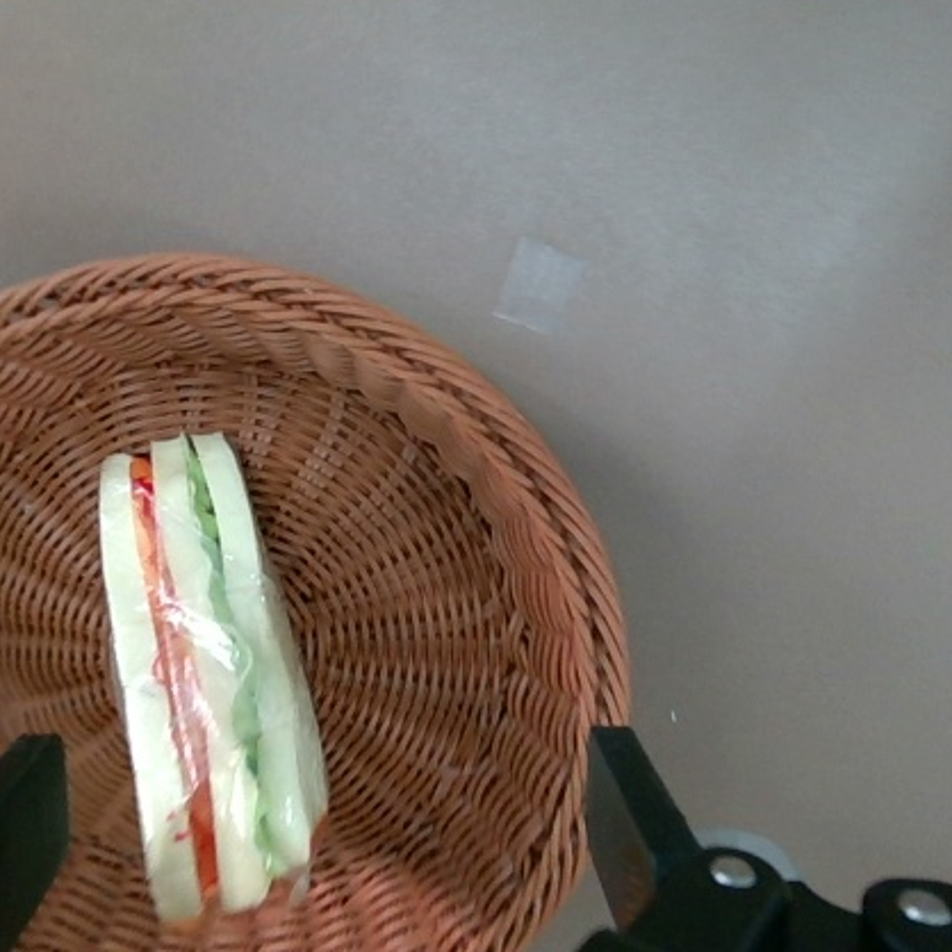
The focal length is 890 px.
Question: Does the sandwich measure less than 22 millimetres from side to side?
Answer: Nope

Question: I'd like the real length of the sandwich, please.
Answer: 151 millimetres

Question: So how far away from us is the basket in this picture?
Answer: 333 millimetres

